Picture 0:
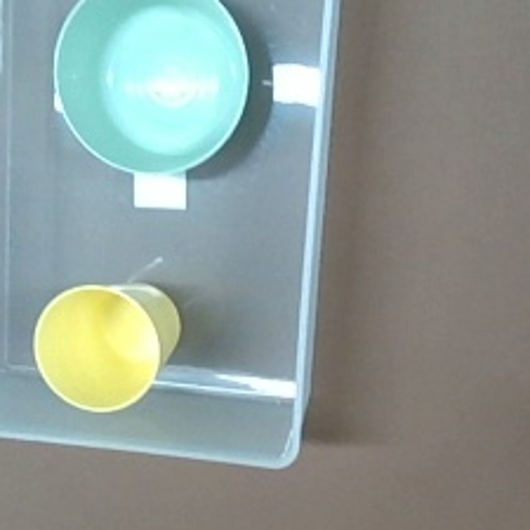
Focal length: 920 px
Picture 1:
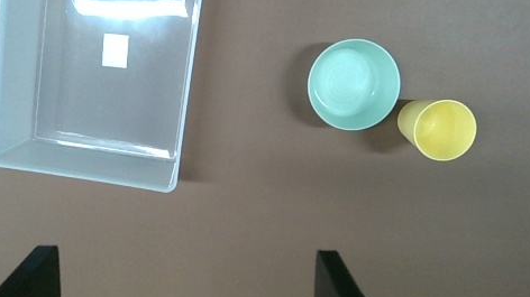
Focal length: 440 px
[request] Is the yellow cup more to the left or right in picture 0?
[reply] left
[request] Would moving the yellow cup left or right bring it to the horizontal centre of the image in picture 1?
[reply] left
